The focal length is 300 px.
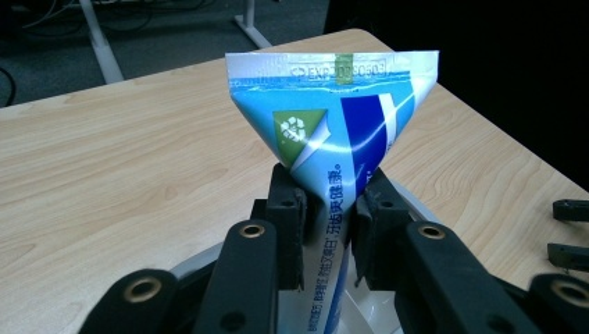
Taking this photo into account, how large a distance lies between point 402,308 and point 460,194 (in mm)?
303

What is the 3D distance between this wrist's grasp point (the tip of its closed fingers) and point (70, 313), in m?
0.214

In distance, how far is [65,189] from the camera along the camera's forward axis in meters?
0.265

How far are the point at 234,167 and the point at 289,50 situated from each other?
0.788ft

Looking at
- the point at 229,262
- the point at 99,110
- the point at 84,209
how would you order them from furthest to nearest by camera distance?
the point at 99,110
the point at 84,209
the point at 229,262

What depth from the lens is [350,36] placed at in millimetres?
514

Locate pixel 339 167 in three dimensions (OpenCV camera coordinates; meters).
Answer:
(0.013, 0.000, 0.085)

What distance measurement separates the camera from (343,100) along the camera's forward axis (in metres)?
0.087

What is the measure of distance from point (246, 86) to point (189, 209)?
0.213 m

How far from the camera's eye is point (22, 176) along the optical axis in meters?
0.266

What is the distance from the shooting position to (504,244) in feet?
0.987

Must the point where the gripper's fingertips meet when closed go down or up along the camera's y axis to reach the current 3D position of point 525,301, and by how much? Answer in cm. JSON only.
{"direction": "down", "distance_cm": 1.9}

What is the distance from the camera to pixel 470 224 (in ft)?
1.015

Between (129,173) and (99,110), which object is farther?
(99,110)

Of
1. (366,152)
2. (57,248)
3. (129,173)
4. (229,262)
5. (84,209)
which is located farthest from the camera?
(129,173)

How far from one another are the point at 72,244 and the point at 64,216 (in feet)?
0.095

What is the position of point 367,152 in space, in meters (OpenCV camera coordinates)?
(0.021, -0.004, 0.086)

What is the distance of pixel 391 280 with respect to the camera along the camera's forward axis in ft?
0.266

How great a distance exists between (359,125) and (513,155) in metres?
0.405

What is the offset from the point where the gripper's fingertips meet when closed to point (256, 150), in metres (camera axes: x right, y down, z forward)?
(-0.051, -0.025, 0.214)

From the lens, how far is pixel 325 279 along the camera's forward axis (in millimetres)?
94

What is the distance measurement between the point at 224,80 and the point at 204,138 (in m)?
0.104

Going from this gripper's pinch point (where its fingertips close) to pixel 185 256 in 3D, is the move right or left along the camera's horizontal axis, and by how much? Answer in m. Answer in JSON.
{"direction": "left", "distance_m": 0.099}

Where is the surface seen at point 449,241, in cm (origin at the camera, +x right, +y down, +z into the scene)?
(3.5, 1.7, 6.8)

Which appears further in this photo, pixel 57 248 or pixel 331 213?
pixel 57 248

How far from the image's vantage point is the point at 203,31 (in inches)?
63.56
